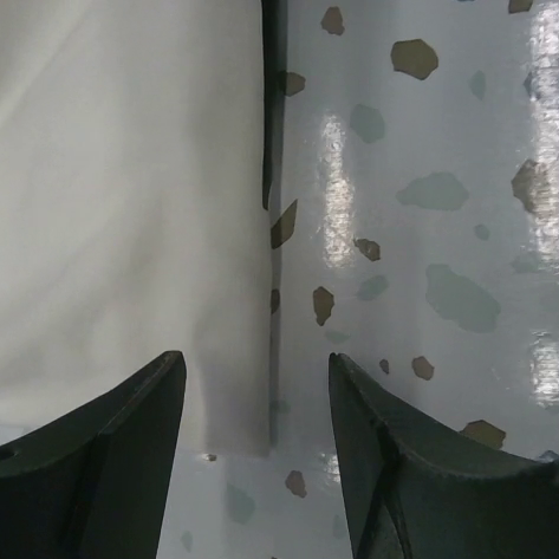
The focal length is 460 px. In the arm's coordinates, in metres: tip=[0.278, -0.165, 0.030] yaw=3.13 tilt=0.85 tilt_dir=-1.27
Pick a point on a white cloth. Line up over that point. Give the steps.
White cloth: pixel (83, 225)
Going straight down, the gripper lands at: (275, 353)
Gap right in the image ~ -0.072 m
Gap up in the image ~ 0.046 m
Image right, in the arm's axes = (cos(yaw), sin(yaw)) = (cos(3.13), sin(3.13)) = (-1.000, 0.012)
Image up, in the arm's axes = (-sin(yaw), cos(yaw)) = (-0.012, -1.000)
Move = gap right * image right + gap up * image up = -0.072 * (-1.000, 0.012) + 0.046 * (-0.012, -1.000) = (0.071, -0.047) m
Target = tip + move = (0.278, -0.165) + (0.071, -0.047) = (0.349, -0.212) m
Distance to move = sqrt(0.071**2 + (-0.047)**2) = 0.085 m
Lined up to begin with (within 0.02 m)? 0.085 >= 0.02, so no
